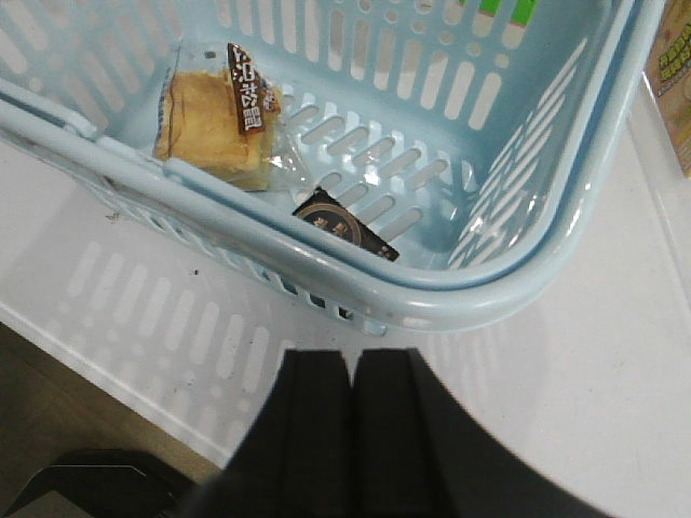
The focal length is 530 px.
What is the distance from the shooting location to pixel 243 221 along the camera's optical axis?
0.592ft

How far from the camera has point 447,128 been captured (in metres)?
0.401

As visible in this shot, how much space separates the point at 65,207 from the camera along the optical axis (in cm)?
38.5

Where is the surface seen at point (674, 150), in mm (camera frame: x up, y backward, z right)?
(75, -417, 258)

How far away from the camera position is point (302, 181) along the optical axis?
1.296 feet

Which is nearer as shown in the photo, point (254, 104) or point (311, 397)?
point (311, 397)

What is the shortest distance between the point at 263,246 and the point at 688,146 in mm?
366

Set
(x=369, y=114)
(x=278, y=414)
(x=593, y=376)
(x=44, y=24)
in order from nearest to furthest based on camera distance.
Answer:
(x=278, y=414)
(x=44, y=24)
(x=593, y=376)
(x=369, y=114)

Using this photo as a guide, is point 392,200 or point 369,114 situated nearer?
point 392,200

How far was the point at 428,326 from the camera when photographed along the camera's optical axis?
175 mm

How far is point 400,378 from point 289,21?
13.72 inches

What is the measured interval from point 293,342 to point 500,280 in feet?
0.667

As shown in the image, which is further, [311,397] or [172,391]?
[172,391]

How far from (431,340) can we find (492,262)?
0.186 metres

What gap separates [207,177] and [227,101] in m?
0.184

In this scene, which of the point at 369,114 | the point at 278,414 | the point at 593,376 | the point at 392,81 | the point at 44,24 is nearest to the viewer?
the point at 278,414

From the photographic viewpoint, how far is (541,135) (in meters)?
0.251

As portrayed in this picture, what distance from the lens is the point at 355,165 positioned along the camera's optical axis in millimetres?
403

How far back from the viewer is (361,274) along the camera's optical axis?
0.174 m

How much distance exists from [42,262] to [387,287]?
294mm

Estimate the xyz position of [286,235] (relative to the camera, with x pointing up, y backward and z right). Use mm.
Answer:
(4, -181, -19)

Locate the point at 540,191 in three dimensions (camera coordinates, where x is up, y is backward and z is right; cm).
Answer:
(2.0, -19.7, 7.3)

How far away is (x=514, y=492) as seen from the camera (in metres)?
0.068
